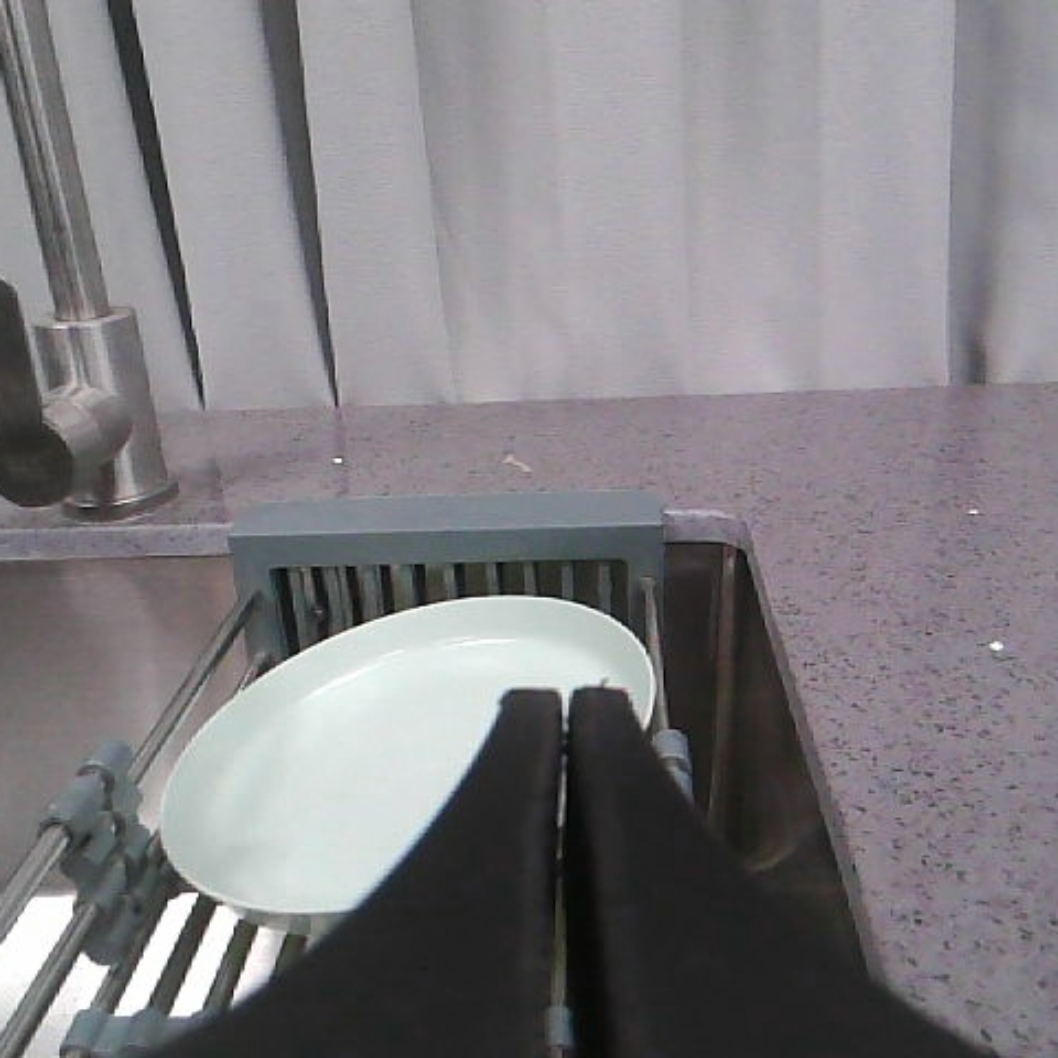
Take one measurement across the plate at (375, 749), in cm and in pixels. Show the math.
True size ≈ 18.2 cm
Opposite edges: (182, 873), (593, 611)
Size in pixels = √((593 − 182)² + (873 − 611)²) = 487 px
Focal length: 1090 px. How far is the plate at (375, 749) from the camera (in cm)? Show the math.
Depth = focal length × true size / size in pixels = 1090 × 18.2 / 487 = 40.7 cm
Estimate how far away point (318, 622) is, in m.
0.505
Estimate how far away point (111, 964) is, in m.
0.343
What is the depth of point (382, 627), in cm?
48.2
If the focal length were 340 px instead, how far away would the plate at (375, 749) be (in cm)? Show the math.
Depth = focal length × true size / size in pixels = 340 × 18.2 / 487 = 12.7 cm
